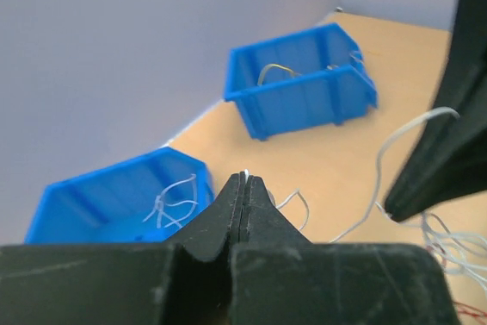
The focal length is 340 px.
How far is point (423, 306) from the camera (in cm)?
3.0
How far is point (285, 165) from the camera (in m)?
0.55
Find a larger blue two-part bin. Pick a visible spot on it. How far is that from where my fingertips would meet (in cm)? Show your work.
Where the fingertips would meet: at (247, 181), depth ≈ 14.9 cm
Larger blue two-part bin: at (333, 91), depth ≈ 52.7 cm
Ahead = object depth - fingertip depth = 52.7 - 14.9 = 37.8 cm
Right of the fingertips ≈ 12.0 cm
Down from the fingertips ≈ -9.9 cm
Total distance = √(ahead² + right² + down²) = √(37.8² + 12.0² + (-9.9)²) = 40.9 cm
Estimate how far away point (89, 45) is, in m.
0.52
